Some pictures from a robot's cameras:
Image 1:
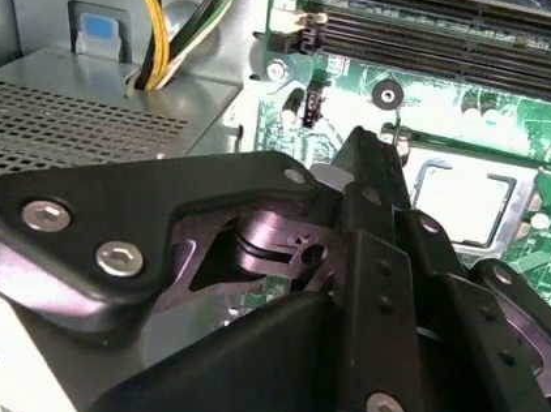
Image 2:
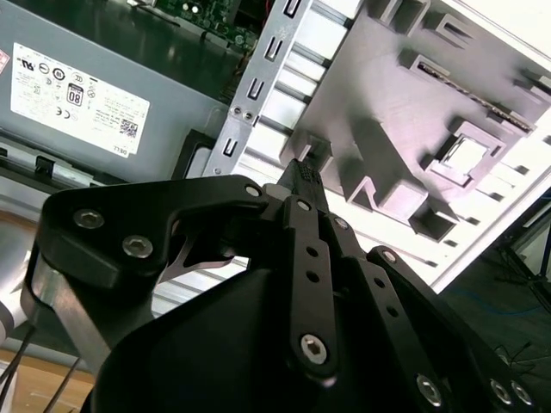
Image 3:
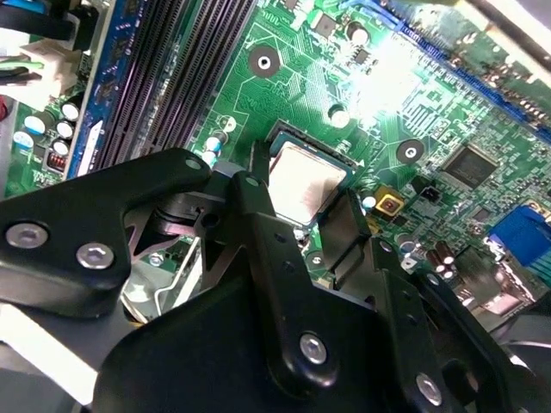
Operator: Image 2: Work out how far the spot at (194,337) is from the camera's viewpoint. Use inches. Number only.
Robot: 2.5
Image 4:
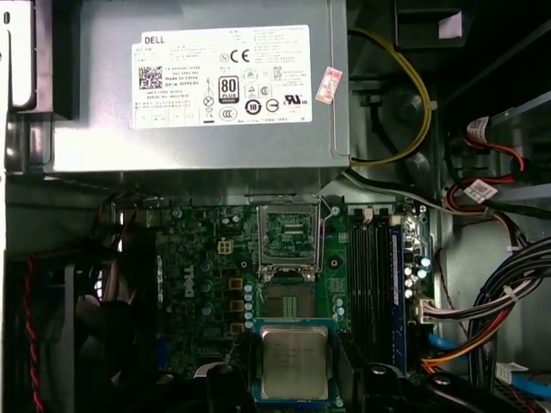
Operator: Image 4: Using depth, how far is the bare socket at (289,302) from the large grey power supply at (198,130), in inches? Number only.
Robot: 7.1
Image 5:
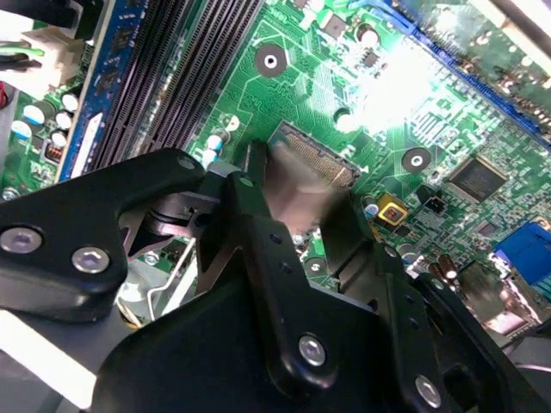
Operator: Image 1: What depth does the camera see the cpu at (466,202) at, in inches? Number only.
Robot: 8.0
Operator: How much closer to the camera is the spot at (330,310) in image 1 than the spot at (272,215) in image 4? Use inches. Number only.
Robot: 7.8
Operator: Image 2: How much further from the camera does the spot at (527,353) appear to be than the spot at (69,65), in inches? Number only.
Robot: 66.7
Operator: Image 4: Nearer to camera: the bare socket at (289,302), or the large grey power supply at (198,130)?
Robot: large grey power supply
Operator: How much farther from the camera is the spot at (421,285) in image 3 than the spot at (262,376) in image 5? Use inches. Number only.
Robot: 2.2
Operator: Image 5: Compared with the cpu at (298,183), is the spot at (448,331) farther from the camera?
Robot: no
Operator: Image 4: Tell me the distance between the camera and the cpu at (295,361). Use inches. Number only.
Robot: 5.9
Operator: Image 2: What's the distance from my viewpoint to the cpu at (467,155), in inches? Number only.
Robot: 14.2
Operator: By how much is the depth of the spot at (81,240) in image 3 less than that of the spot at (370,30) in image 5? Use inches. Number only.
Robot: 2.0
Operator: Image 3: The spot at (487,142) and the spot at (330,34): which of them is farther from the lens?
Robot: spot at (487,142)
